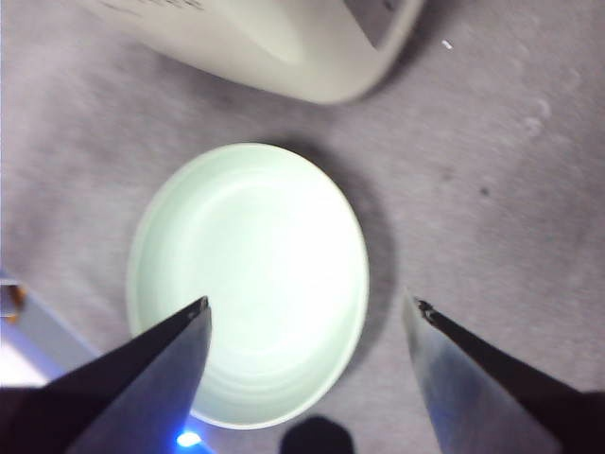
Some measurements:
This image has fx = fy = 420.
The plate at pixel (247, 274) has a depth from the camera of 12.6 inches.
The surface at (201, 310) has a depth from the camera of 4.6 inches.
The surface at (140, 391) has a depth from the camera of 3.4 inches.
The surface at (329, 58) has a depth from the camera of 9.6 inches.
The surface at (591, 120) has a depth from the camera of 9.4 inches.
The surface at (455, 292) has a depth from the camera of 10.3 inches.
